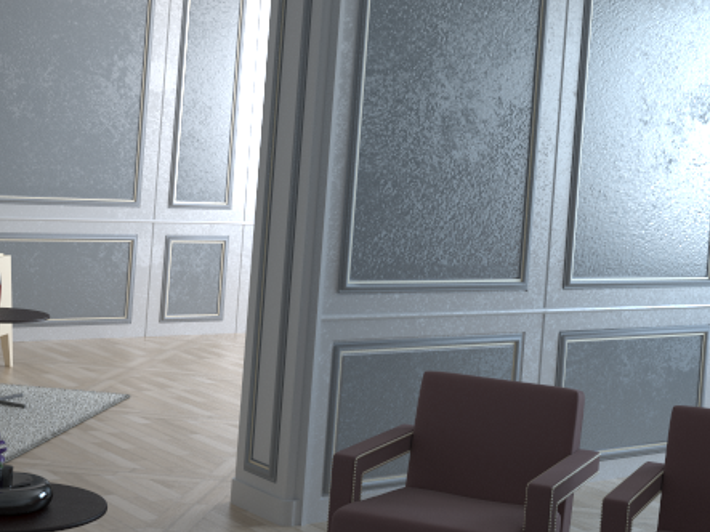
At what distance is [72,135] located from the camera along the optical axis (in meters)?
7.97

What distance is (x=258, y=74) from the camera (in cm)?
858

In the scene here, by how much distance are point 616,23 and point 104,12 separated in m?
3.66

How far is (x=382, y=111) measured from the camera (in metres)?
4.65

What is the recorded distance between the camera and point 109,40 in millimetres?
8018

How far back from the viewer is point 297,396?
461 centimetres

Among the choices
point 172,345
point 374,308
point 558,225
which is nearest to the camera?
point 374,308

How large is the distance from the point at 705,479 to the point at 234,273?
539cm

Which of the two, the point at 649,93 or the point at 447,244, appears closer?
the point at 447,244

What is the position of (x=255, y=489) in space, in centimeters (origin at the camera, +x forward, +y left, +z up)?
(476, 31, -72)

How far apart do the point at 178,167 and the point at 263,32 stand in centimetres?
97

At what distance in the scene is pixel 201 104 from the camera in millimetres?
8393

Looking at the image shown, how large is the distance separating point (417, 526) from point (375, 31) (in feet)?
5.98

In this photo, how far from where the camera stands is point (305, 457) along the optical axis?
15.2ft

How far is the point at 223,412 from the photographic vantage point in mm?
6362

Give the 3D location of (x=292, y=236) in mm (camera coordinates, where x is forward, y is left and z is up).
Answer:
(4608, 196, 97)

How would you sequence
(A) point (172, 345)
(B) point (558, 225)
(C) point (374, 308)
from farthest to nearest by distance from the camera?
(A) point (172, 345) → (B) point (558, 225) → (C) point (374, 308)

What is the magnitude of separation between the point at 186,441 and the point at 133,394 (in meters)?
0.95

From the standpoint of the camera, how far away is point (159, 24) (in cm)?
818

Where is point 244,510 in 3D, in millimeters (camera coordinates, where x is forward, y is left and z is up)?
(4809, 353, -794)

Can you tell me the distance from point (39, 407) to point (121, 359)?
1.37 meters

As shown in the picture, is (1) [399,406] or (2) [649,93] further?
(2) [649,93]

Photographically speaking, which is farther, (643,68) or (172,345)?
(172,345)
